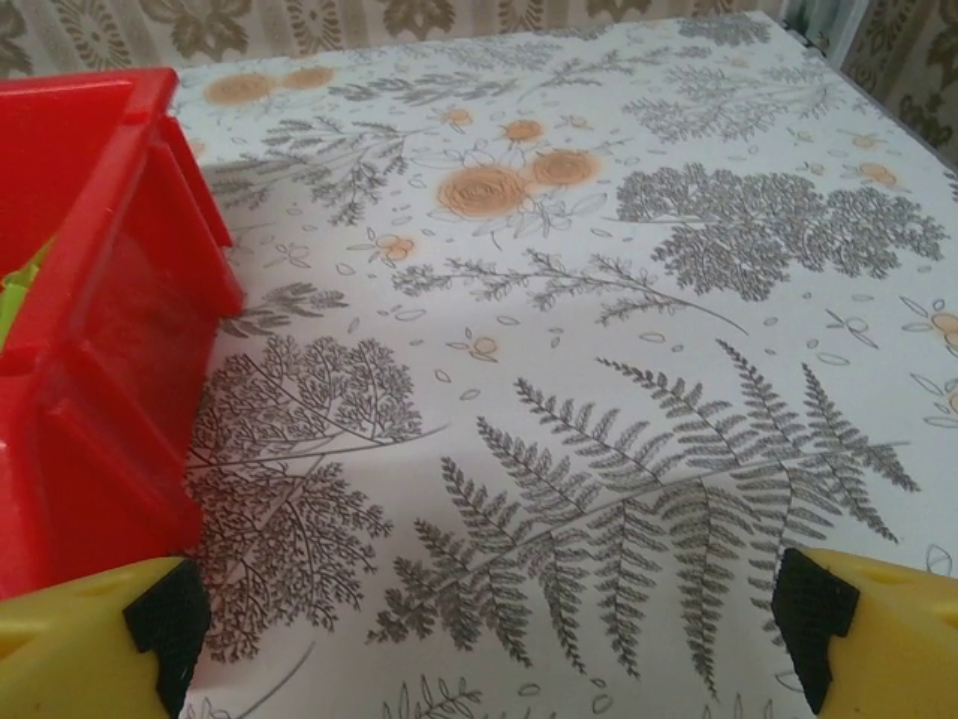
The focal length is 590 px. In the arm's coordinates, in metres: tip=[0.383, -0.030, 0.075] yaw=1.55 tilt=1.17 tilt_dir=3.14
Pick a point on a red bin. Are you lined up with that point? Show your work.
Red bin: at (141, 258)
Spot straight below the gripper: (500, 678)
Gap right in the picture: about -0.093 m
Gap up in the picture: about 0.090 m
Picture right, in the arm's axes = (cos(yaw), sin(yaw)) = (cos(1.55), sin(1.55)) = (0.021, 1.000)
Picture up, in the arm's axes = (-sin(yaw), cos(yaw)) = (-1.000, 0.021)
Move = gap right * picture right + gap up * picture up = -0.093 * (0.021, 1.000) + 0.090 * (-1.000, 0.021) = (-0.092, -0.091) m
New position = tip + move = (0.383, -0.030) + (-0.092, -0.091) = (0.291, -0.121) m
Length of the move = sqrt((-0.092)^2 + (-0.091)^2) = 0.129 m
Lined up (within 0.02 m)? 0.129 >= 0.02, so no
